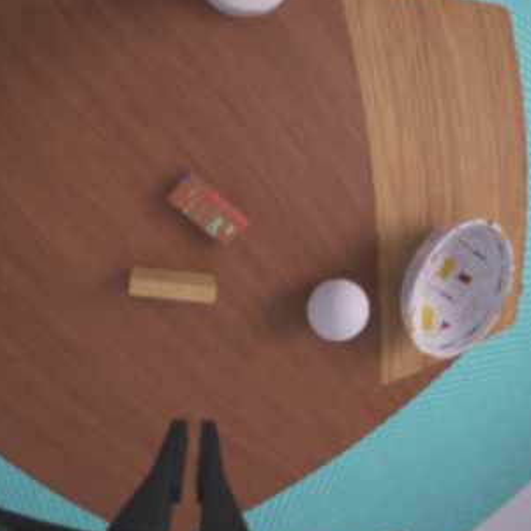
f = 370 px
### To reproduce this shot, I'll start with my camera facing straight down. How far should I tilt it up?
24 degrees

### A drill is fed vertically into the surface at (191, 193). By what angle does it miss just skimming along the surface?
90 degrees

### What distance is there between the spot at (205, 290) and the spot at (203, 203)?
8 cm

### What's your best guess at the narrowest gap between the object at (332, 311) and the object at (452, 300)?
4 cm

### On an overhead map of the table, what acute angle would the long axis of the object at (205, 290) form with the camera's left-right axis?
11 degrees

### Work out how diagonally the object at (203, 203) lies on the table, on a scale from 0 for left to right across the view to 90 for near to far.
43 degrees

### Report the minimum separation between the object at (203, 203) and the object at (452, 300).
18 cm

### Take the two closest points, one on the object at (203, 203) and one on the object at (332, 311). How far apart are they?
10 cm

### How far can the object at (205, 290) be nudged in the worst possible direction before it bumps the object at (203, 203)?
4 cm

